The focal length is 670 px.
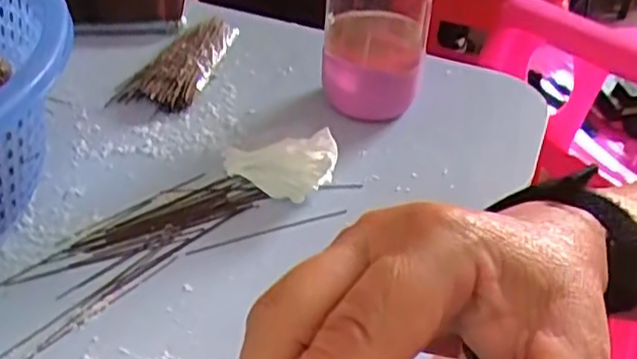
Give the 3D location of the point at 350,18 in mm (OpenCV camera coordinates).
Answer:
(21, -106, 444)

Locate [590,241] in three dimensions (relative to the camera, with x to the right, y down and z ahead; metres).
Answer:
(0.093, 0.021, 0.228)

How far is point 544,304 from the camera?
18.5 centimetres

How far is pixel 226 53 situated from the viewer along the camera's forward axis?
52.6cm

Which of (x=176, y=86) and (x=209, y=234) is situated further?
(x=176, y=86)

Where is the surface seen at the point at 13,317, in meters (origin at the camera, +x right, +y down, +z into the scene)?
(-0.155, 0.070, 0.344)

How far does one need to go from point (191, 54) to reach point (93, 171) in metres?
0.130

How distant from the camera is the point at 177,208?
40.4cm

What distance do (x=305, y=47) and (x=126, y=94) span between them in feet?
0.442

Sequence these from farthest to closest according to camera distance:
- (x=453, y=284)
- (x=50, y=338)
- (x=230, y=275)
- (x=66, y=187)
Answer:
(x=66, y=187)
(x=230, y=275)
(x=50, y=338)
(x=453, y=284)

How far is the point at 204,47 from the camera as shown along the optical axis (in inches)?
20.40

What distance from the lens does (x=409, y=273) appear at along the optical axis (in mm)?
174

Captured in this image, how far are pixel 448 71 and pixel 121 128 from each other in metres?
0.248

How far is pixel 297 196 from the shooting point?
1.349 feet

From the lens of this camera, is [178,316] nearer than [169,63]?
Yes

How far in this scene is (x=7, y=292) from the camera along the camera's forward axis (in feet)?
1.168

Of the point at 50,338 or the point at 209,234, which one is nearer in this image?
the point at 50,338

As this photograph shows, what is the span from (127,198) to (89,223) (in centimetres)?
2.8

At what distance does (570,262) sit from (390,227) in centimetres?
5.7

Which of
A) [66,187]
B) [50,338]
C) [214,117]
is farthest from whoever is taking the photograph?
[214,117]

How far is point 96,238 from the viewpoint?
1.266 ft

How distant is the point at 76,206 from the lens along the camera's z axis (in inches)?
16.02
